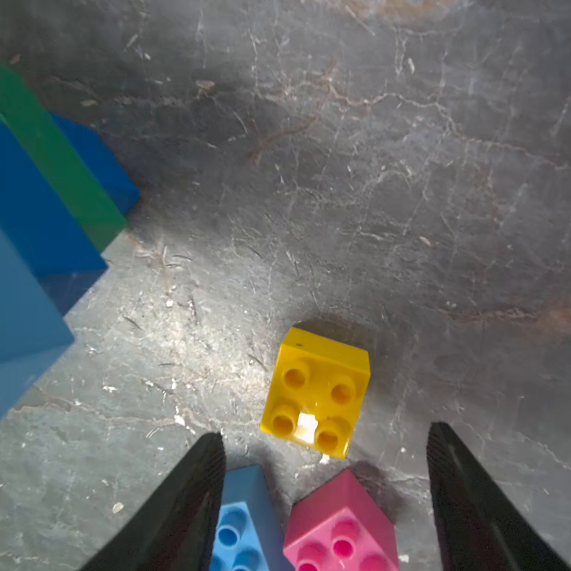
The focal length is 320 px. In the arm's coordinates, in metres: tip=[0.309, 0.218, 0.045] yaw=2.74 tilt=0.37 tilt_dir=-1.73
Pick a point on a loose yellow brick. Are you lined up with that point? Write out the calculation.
Loose yellow brick: at (317, 390)
Going straight down, the gripper lands at: (324, 432)
Offset right in the picture ≈ -0.002 m
Offset up in the picture ≈ 0.013 m
Picture right, in the arm's axes = (cos(yaw), sin(yaw)) = (cos(2.74), sin(2.74)) = (-0.920, 0.391)
Picture up, in the arm's axes = (-sin(yaw), cos(yaw)) = (-0.391, -0.920)
Move = offset right × picture right + offset up × picture up = -0.002 × (-0.920, 0.391) + 0.013 × (-0.391, -0.920) = (-0.003, -0.013) m
New position = tip + move = (0.309, 0.218) + (-0.003, -0.013) = (0.306, 0.205) m
Length of the move = √((-0.003)² + (-0.013)²) = 0.013 m
Lined up (within 0.02 m)? 0.013 < 0.02, so yes
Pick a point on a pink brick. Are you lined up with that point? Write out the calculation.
Pink brick: at (339, 524)
Going straight down, the gripper lands at: (324, 432)
Offset right in the picture ≈ 0.005 m
Offset up in the picture ≈ -0.036 m
Picture right, in the arm's axes = (cos(yaw), sin(yaw)) = (cos(2.74), sin(2.74)) = (-0.920, 0.391)
Picture up, in the arm's axes = (-sin(yaw), cos(yaw)) = (-0.391, -0.920)
Move = offset right × picture right + offset up × picture up = 0.005 × (-0.920, 0.391) + (-0.036) × (-0.391, -0.920) = (0.009, 0.035) m
New position = tip + move = (0.309, 0.218) + (0.009, 0.035) = (0.318, 0.253) m
Length of the move = √(0.009² + 0.035²) = 0.036 m
Lined up (within 0.02 m)? 0.036 ≥ 0.02, so no
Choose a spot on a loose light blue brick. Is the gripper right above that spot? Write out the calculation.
Loose light blue brick: at (245, 519)
Going straight down, the gripper lands at: (324, 432)
Offset right in the picture ≈ -0.031 m
Offset up in the picture ≈ -0.038 m
Picture right, in the arm's axes = (cos(yaw), sin(yaw)) = (cos(2.74), sin(2.74)) = (-0.920, 0.391)
Picture up, in the arm's axes = (-sin(yaw), cos(yaw)) = (-0.391, -0.920)
Move = offset right × picture right + offset up × picture up = -0.031 × (-0.920, 0.391) + (-0.038) × (-0.391, -0.920) = (0.043, 0.023) m
New position = tip + move = (0.309, 0.218) + (0.043, 0.023) = (0.352, 0.241) m
Length of the move = √(0.043² + 0.023²) = 0.049 m
Lined up (within 0.02 m)? 0.049 ≥ 0.02, so no
